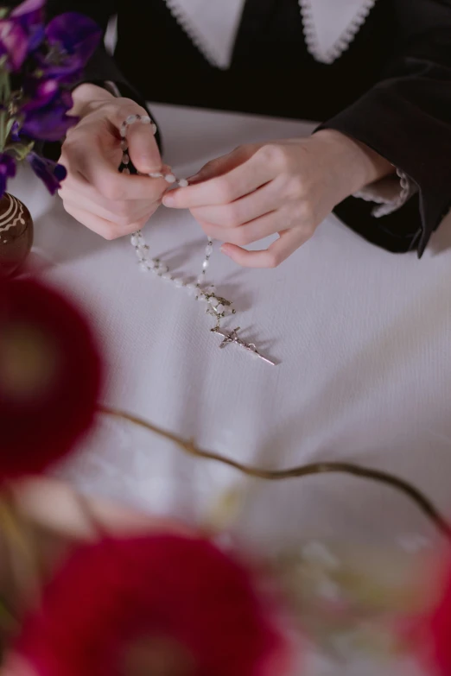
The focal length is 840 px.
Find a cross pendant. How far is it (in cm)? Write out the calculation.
Position in the image: (239, 343)
Opposite edges: (210, 329), (275, 363)
Apparent size = √((275 - 210)² + (363 - 329)²) = 73 px
Physical size ≈ 4.3 cm
Distance = focal length · physical size / apparent size = 840 · 4.3 / 73 = 49.5 cm
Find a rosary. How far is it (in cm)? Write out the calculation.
Position in the image: (162, 270)
Opposite edges: (121, 125), (271, 365)
Apparent size = √((271 - 121)² + (365 - 125)²) = 283 px
Physical size ≈ 17.3 cm
Distance = focal length · physical size / apparent size = 840 · 17.3 / 283 = 51.3 cm
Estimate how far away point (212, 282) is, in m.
0.525
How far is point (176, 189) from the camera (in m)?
0.494
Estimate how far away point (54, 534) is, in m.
0.405
